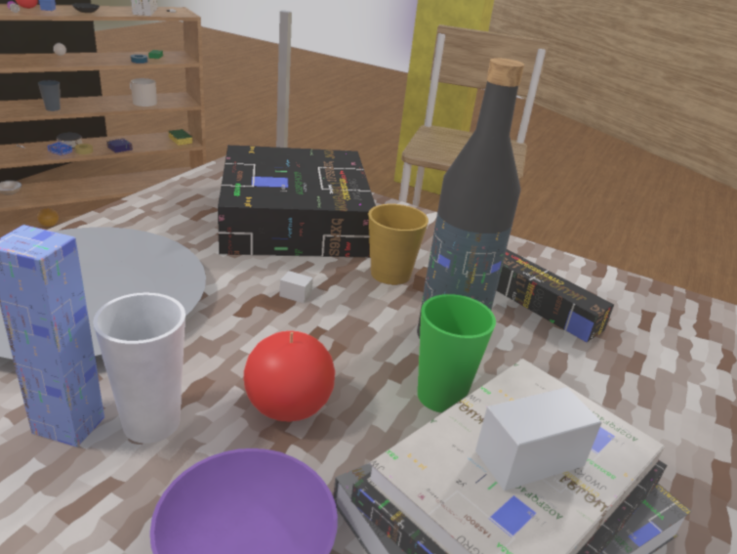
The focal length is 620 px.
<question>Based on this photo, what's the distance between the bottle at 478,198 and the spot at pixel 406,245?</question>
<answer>around 0.18 meters</answer>
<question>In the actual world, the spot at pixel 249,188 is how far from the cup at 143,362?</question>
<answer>around 0.40 meters</answer>
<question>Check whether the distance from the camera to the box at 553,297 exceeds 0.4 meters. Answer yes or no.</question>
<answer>yes</answer>
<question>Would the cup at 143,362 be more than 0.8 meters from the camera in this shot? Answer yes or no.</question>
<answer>no</answer>
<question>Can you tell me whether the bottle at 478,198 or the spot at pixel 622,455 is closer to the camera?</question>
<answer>the spot at pixel 622,455</answer>
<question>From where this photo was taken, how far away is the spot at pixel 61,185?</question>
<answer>around 2.41 meters</answer>
